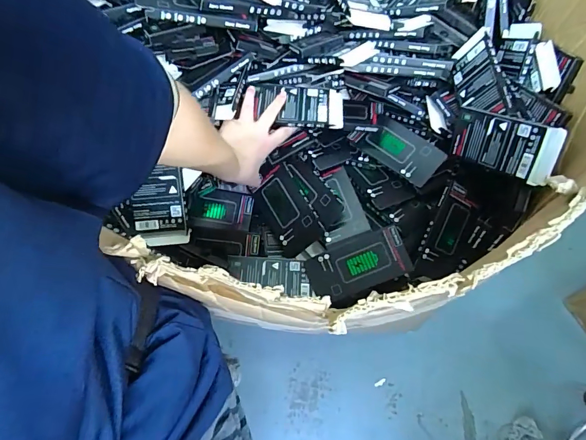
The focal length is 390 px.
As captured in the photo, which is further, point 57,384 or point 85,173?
point 85,173

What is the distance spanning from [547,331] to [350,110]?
2.262ft

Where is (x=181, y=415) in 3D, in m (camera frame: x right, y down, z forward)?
(-0.088, 0.154, 0.307)

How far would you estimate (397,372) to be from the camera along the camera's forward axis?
2.765ft

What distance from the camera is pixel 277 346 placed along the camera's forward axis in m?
0.869

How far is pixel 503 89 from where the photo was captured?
55.5cm

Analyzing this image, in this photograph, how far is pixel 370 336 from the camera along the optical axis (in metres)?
0.872

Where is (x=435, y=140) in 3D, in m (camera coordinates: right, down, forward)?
(0.238, -0.134, 0.650)

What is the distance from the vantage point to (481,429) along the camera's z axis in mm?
791

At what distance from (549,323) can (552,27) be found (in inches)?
25.19

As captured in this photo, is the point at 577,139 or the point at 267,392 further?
the point at 267,392

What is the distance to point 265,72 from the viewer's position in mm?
643

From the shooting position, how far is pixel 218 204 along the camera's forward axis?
0.657m

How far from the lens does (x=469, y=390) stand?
822mm

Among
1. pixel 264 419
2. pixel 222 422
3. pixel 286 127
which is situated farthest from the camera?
pixel 264 419

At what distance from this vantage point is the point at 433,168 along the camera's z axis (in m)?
0.619

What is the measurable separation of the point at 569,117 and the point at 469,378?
57.2 cm

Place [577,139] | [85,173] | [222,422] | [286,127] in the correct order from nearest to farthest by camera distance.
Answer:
[85,173] → [222,422] → [577,139] → [286,127]

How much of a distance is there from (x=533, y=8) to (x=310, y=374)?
766 mm

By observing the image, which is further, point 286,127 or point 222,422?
point 286,127

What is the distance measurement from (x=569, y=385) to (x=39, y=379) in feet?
3.299

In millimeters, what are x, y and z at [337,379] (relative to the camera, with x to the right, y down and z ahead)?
(96, 342, 834)

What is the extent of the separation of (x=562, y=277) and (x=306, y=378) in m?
0.658
